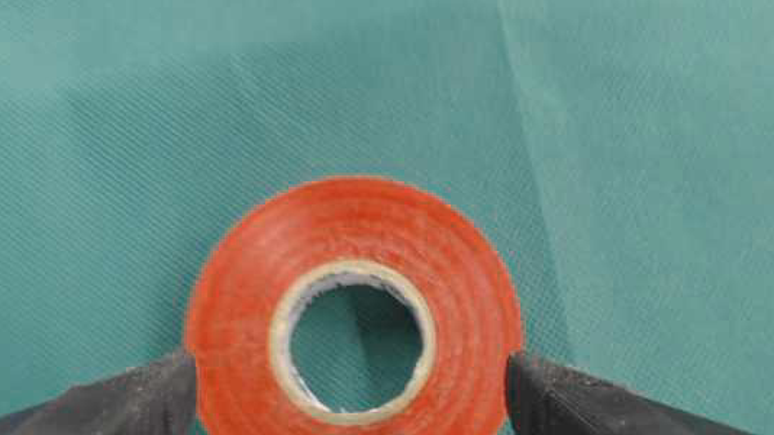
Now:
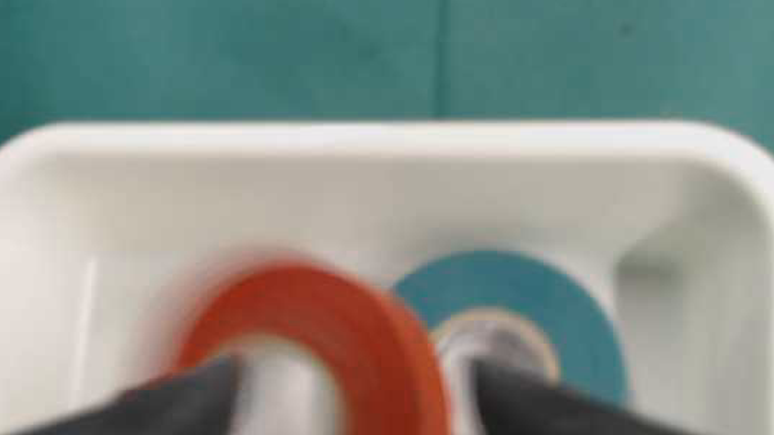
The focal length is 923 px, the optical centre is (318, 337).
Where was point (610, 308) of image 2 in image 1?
out of view
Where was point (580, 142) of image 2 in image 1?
out of view
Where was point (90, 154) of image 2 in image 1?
out of view
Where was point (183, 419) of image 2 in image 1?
on the gripper
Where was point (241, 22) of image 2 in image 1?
out of view
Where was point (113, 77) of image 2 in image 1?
out of view
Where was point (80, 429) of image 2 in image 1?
on the gripper
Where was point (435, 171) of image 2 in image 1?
out of view
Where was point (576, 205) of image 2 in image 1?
out of view
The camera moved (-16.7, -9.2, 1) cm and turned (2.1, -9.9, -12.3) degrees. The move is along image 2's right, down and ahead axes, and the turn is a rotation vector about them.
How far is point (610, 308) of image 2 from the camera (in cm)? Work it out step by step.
In image 1: out of view, so can't triangulate
Depth by eye ≈ 25.1 cm
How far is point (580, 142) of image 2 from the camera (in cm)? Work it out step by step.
In image 1: out of view, so can't triangulate
Depth by eye ≈ 21.8 cm
